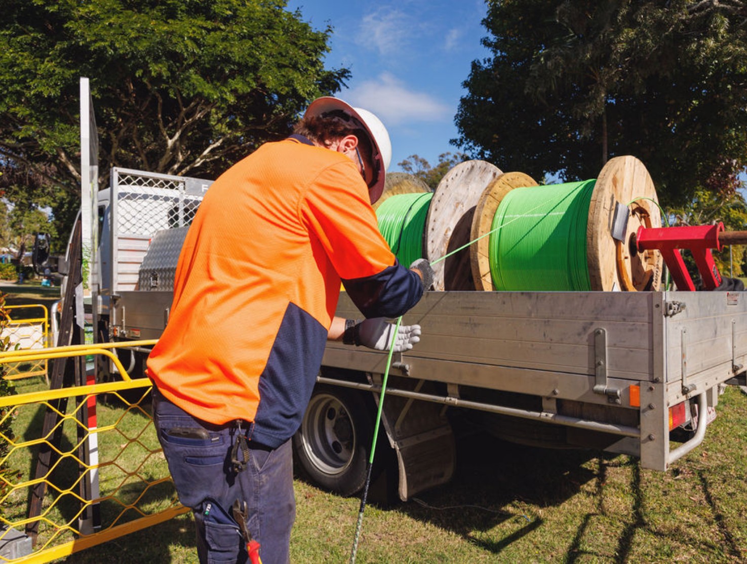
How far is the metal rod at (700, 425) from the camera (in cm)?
307.4
